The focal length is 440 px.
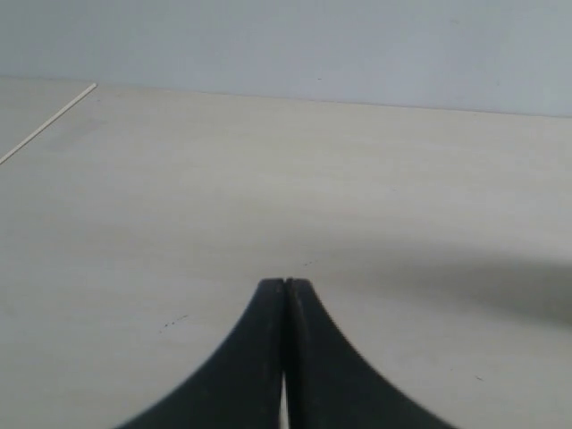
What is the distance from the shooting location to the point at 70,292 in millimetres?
351

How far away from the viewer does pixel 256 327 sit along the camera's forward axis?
8.9 cm

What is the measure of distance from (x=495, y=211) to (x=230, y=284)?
0.282 meters

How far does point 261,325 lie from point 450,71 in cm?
61.9

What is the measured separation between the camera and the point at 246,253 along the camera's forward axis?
392 millimetres

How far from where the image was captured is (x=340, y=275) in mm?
371

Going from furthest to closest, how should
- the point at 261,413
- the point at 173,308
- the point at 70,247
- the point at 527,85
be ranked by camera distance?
the point at 527,85, the point at 70,247, the point at 173,308, the point at 261,413

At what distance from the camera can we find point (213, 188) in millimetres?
475

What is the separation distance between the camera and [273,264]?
1.250 feet

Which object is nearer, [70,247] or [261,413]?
[261,413]

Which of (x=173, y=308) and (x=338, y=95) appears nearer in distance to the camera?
(x=173, y=308)

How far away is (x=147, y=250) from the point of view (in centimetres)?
39.2

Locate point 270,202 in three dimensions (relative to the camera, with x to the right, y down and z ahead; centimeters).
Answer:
(-1.5, 0.8, 45.6)

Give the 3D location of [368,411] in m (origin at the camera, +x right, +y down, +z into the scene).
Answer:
(0.012, 0.030, 0.062)

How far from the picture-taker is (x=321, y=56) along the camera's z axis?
24.89 inches

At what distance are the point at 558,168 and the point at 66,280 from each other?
0.539 meters

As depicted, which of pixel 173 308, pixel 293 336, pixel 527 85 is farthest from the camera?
pixel 527 85

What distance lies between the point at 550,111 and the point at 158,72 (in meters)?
0.582

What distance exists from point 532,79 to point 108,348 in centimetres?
62.1

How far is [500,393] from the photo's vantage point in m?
0.287

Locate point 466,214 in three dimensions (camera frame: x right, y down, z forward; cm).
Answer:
(18.5, 2.0, 44.9)

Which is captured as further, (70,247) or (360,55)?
(360,55)

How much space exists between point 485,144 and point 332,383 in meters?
0.573
